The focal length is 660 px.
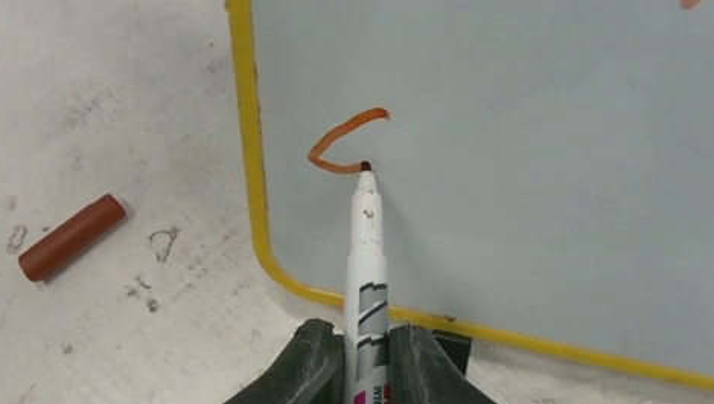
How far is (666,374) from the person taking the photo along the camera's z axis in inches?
7.91

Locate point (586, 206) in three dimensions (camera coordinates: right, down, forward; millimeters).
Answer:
(61, 1, 173)

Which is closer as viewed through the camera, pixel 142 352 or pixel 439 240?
pixel 439 240

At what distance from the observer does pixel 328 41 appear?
0.542 feet

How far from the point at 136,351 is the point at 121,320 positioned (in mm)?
14

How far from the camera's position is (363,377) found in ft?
0.432

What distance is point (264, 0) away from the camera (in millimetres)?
163

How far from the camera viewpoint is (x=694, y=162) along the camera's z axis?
0.156m

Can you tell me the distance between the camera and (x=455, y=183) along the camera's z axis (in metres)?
0.181

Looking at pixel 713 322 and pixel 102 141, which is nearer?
pixel 713 322

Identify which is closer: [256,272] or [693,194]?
[693,194]

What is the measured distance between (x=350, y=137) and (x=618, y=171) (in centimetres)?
7.0

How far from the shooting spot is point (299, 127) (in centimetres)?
18.3

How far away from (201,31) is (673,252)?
21.5cm

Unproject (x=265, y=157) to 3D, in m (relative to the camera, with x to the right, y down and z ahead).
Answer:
(-0.026, -0.012, 0.193)

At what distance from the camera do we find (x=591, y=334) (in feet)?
0.660

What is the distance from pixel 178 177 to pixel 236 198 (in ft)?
0.087

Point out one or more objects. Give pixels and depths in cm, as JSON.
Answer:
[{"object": "small red curved stroke", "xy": [331, 136], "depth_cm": 18.2}, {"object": "white marker", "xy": [369, 287], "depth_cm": 14.9}]
